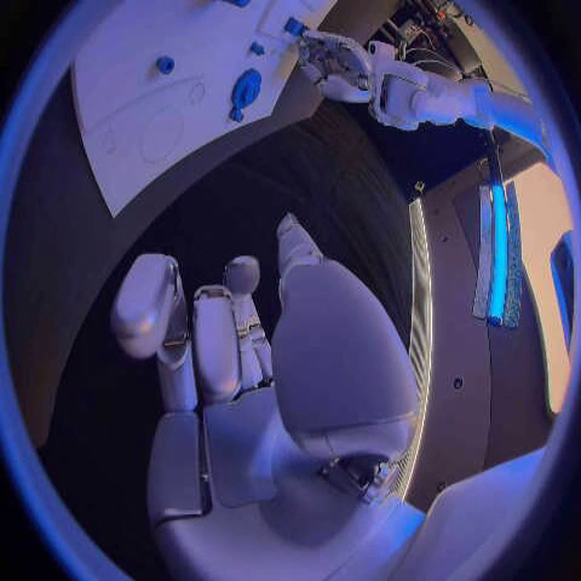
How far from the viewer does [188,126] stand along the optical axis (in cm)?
16.4

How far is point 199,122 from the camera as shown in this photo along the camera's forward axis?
0.578ft

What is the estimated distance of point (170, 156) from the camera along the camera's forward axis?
175 mm

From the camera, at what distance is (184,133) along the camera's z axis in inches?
6.61
